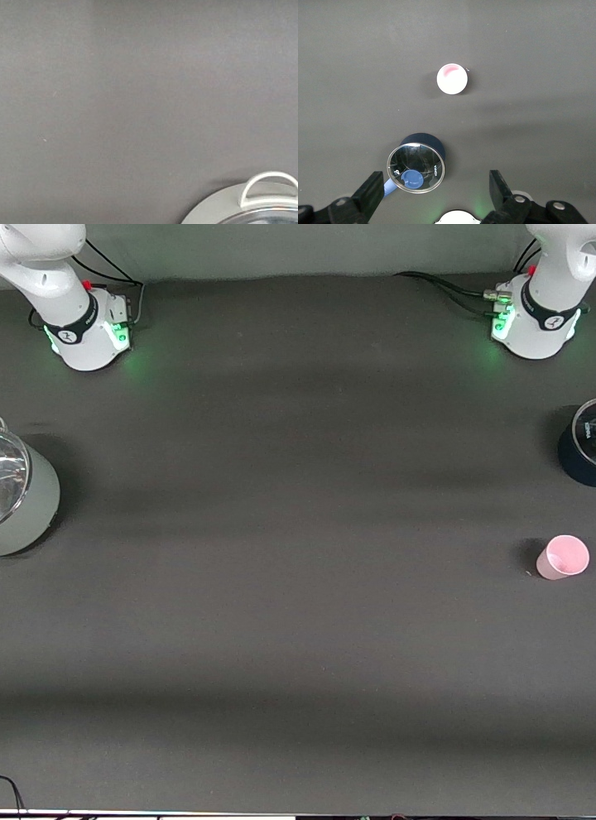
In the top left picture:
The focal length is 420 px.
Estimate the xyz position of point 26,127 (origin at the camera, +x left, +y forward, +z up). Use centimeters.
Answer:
(17.0, 58.7, -2.3)

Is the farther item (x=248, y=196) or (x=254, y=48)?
(x=254, y=48)

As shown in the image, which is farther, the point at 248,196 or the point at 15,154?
the point at 15,154

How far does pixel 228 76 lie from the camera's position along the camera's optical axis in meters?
0.572

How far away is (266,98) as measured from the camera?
1.872ft

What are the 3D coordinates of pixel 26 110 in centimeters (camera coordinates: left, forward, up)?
(16.9, 58.6, 0.1)

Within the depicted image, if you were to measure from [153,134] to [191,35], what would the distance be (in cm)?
14.1

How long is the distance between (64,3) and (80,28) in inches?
1.52

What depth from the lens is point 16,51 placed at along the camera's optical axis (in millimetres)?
583

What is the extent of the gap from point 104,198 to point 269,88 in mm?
271

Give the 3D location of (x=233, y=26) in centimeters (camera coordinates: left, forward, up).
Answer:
(-11.1, 56.9, 11.1)

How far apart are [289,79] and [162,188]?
22.7cm

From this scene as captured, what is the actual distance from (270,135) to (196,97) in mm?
114

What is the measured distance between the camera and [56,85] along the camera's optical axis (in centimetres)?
58.3

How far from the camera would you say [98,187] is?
58.7 cm

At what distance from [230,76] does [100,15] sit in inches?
7.49

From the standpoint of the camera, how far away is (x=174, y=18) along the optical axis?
572mm

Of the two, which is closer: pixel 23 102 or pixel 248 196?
pixel 248 196

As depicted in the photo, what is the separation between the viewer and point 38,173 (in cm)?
59.0

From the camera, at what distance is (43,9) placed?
579 mm

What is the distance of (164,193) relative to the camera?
58.3 cm
